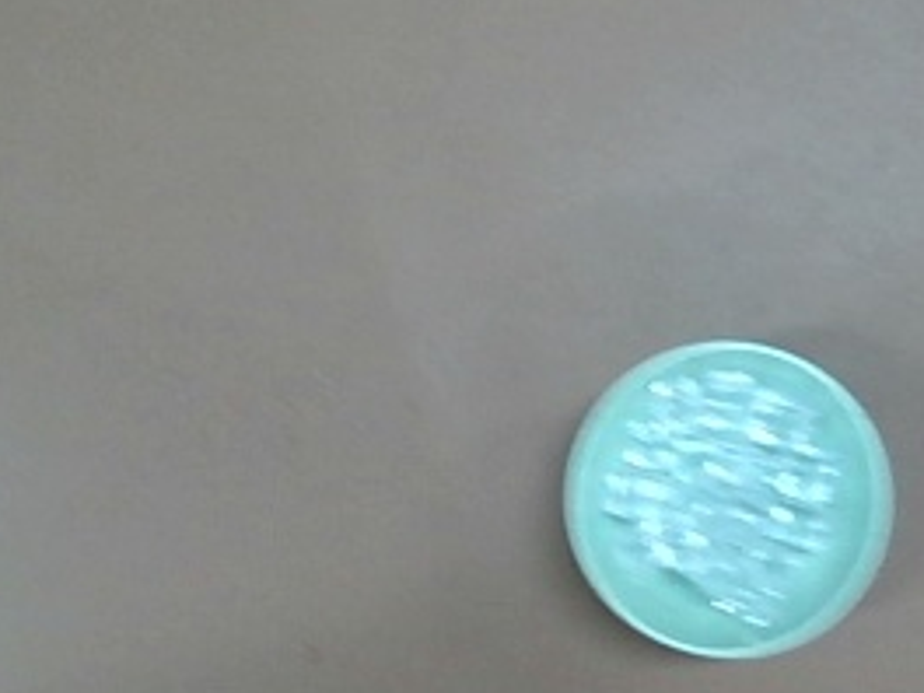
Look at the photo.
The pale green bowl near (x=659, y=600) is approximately fourteen centimetres in width.
